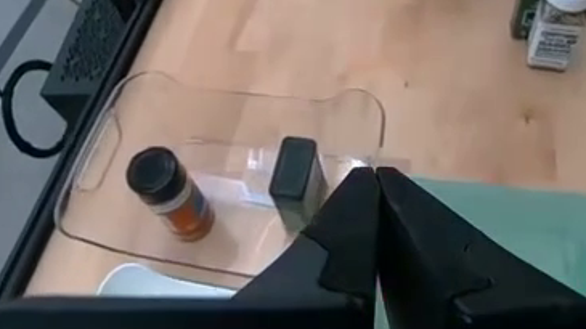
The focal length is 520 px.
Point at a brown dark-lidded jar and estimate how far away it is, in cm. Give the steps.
Position in the image: (161, 182)
Edges: (152, 211), (188, 177)
Apparent size = √((188 − 152)² + (211 − 177)²) = 50 px
True size ≈ 4.1 cm
Depth = focal length × true size / apparent size = 520 × 4.1 / 50 = 42.6 cm
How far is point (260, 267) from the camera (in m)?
0.48
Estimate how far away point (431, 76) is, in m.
0.58
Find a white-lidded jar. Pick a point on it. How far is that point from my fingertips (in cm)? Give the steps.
Where the fingertips would meet: pixel (372, 198), depth ≈ 11.0 cm
White-lidded jar: pixel (561, 20), depth ≈ 50.6 cm
Ahead = object depth − fingertip depth = 50.6 − 11.0 = 39.6 cm
Right of the fingertips ≈ 22.2 cm
Down from the fingertips ≈ -10.5 cm
Straight-line distance = √(ahead² + right² + down²) = √(39.6² + 22.2² + (-10.5)²) = 46.6 cm
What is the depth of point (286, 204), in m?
0.44
